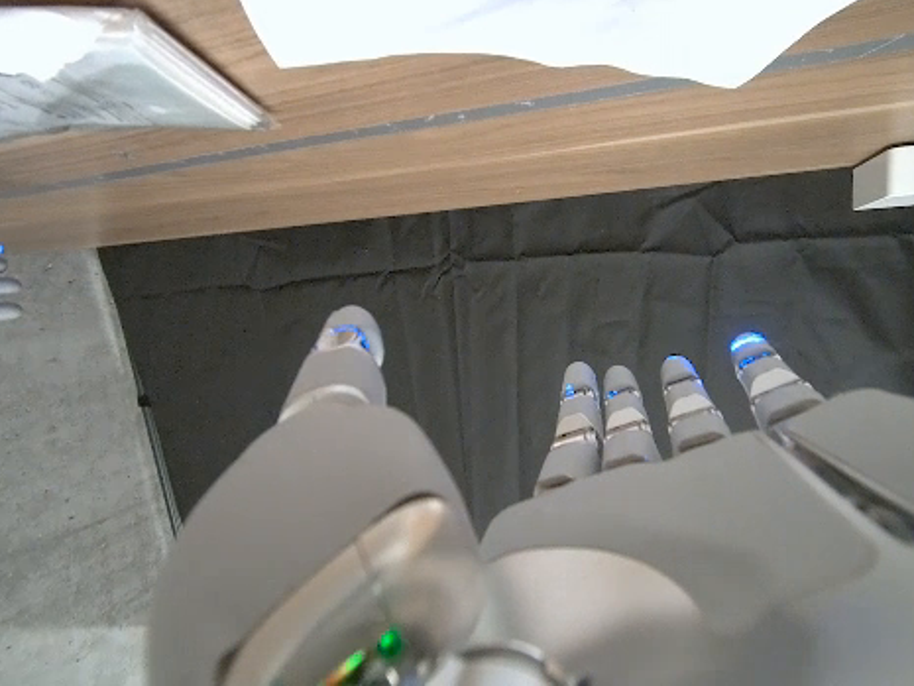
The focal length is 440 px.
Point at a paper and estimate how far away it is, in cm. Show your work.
Position in the image: (692, 28)
Endpoints: (256, 32), (804, 32)
Span in the image = 804 − 256 = 548 px
Real span ≈ 27.8 cm
Distance from the camera = focal length × real span ÷ span in the image = 440 × 27.8 ÷ 548 = 22.3 cm
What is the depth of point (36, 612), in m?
0.83
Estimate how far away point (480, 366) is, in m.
0.74
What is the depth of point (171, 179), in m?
0.44
